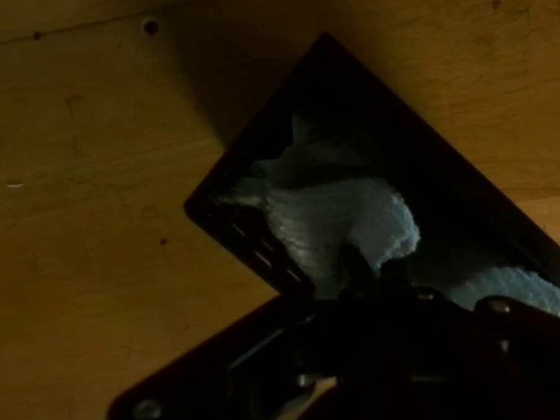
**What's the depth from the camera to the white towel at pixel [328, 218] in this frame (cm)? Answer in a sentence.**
The white towel at pixel [328, 218] sits 17.4 centimeters from the camera.

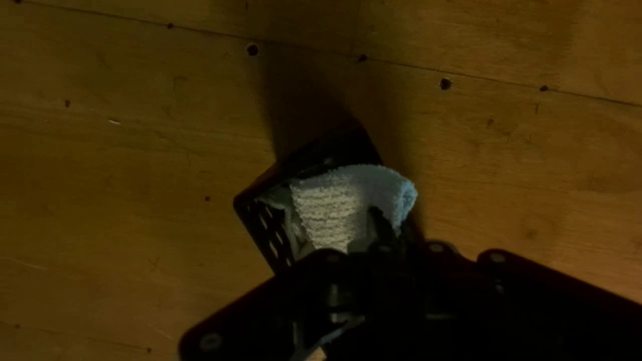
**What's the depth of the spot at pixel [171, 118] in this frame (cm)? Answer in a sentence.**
The spot at pixel [171, 118] sits 31.5 centimeters from the camera.

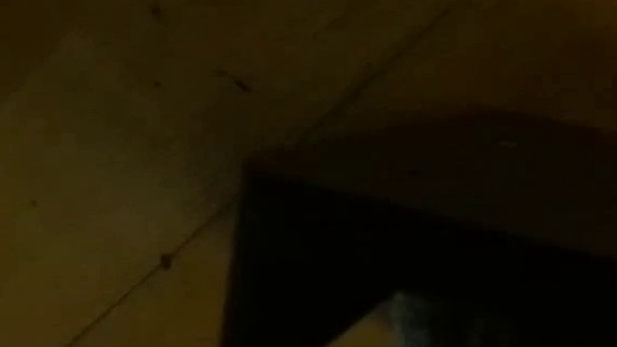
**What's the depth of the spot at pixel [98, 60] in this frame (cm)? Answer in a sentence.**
The spot at pixel [98, 60] sits 27.0 centimeters from the camera.

